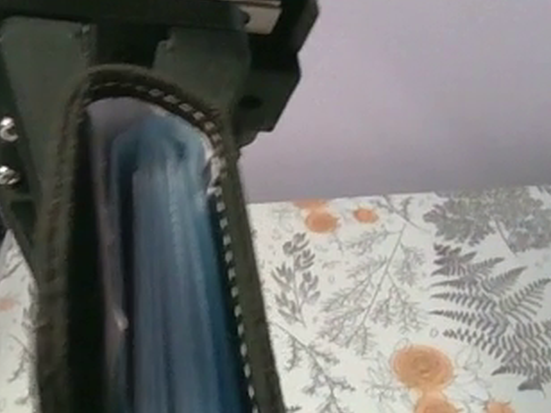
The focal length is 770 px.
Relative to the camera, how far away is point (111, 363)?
0.094m

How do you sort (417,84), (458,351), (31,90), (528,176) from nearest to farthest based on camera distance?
(31,90)
(458,351)
(417,84)
(528,176)

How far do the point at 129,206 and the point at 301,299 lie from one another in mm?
511

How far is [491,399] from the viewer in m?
0.540

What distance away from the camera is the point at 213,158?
0.120 m

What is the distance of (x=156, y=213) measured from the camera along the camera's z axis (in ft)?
0.362

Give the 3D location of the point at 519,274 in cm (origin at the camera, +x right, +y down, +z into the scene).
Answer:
(18.4, 5.3, 63.9)

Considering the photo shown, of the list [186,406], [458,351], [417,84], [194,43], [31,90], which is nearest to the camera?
[186,406]

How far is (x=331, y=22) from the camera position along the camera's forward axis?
664 mm

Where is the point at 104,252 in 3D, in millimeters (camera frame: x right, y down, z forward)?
(-23, 6, 101)

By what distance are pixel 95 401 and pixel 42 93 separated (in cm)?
8.3

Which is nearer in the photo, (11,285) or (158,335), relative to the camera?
(158,335)

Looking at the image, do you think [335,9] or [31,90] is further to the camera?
[335,9]

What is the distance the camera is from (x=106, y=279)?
9.9 cm

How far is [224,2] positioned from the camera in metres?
0.187

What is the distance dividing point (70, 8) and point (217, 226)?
0.084 m

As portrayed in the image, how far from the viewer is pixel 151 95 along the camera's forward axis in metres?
0.123

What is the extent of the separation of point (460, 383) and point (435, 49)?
0.289 metres

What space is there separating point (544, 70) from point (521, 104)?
0.114 feet

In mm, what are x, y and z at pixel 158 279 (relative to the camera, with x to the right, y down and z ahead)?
(-16, 10, 103)

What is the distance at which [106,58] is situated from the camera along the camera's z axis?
0.578 feet

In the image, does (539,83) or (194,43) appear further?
(539,83)

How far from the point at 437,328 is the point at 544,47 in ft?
0.882
